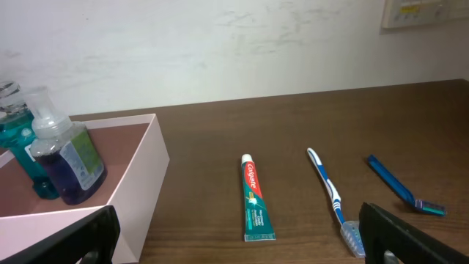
Numbering them 1 and 2 from the left in this photo, which gets number 1, the toothbrush @ 352,235 or the toothpaste tube @ 259,230? Return JSON.
Answer: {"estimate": "the toothpaste tube"}
Suppose the toothpaste tube @ 259,230 were placed in the toothbrush @ 352,235's spot. Would it appear larger in the camera image than it does now? Return JSON.
Answer: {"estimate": "yes"}
Quick one: tapping the toothpaste tube @ 259,230 to move it farther from the toothbrush @ 352,235. right or left side, as seen in the image? Return JSON.
Answer: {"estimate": "right"}
If the camera may only move in a straight line, which of the toothpaste tube @ 259,230 or the toothbrush @ 352,235 is the longer trip to bump? Return JSON.
Answer: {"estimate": "the toothpaste tube"}
